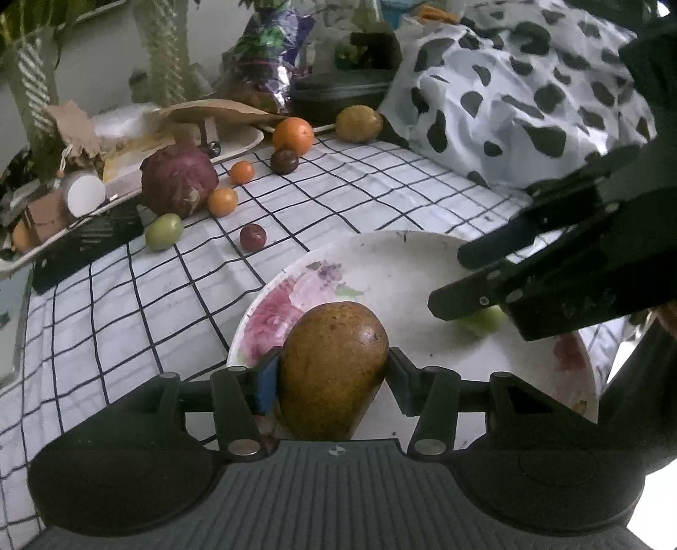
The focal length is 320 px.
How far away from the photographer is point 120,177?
0.999 feet

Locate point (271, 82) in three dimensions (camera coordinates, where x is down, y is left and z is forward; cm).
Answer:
(-29.7, 9.6, 39.5)

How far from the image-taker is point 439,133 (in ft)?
1.154

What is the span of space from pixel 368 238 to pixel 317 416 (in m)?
0.127

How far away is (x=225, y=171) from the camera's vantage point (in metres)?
0.348

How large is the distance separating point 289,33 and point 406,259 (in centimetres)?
42.2

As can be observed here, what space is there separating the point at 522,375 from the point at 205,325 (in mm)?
207

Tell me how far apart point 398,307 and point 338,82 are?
363 mm

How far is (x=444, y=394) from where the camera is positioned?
8.4cm

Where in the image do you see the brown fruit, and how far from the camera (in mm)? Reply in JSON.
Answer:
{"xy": [334, 368], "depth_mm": 124}

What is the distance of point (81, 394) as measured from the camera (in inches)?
5.98

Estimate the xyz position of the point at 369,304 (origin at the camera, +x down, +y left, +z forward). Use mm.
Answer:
(15, -21, 202)

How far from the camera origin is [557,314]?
0.270 ft

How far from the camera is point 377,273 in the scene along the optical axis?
0.212 metres

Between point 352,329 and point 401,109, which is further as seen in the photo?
point 401,109

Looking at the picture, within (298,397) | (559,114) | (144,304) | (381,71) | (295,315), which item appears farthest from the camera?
(381,71)

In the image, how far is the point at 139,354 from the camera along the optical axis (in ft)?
0.588

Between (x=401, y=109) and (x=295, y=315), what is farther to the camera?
(x=401, y=109)
